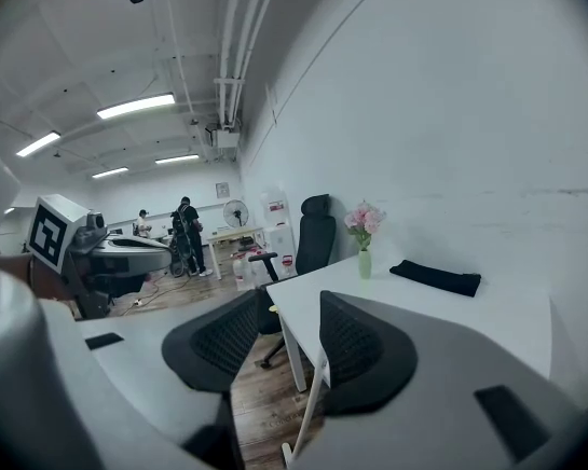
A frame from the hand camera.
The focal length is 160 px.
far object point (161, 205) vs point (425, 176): Point (161, 205).
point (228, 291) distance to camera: 2.45 m.
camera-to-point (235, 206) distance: 4.64 m.
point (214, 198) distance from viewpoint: 4.90 m.
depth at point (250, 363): 1.10 m.
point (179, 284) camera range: 2.77 m.
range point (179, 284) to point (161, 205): 3.27 m.
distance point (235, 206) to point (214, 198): 0.96 m.
